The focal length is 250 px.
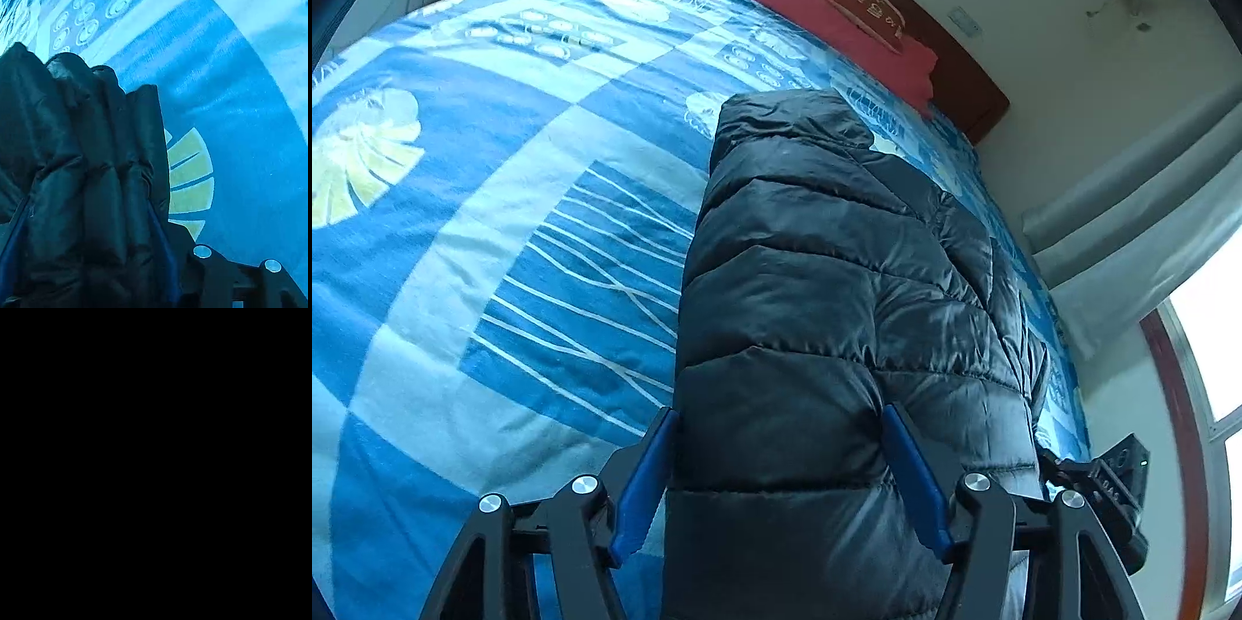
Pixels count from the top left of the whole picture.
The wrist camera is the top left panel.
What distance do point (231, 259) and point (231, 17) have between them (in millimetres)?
131

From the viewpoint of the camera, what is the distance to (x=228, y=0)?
13.3 centimetres

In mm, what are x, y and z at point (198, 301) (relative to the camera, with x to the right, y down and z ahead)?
(15, 41, 61)

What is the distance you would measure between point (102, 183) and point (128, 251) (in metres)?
0.033

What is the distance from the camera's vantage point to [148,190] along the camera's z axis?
119mm

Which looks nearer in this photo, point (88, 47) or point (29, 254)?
point (29, 254)

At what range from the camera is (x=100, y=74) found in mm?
147

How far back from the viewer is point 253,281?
0.242 feet

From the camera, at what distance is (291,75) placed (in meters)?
0.103

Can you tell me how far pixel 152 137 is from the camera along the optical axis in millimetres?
133

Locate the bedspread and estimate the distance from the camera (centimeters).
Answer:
(271,84), 11.0 centimeters

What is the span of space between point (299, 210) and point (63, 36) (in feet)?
1.014

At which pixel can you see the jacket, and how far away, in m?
(73, 164), 0.106 m

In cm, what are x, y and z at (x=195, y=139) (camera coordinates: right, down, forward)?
(2.3, -0.8, 13.6)

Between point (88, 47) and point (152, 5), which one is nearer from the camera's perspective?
point (152, 5)

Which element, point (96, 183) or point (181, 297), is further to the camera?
point (96, 183)

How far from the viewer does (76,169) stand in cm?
10.6

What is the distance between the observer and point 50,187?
9.8 centimetres
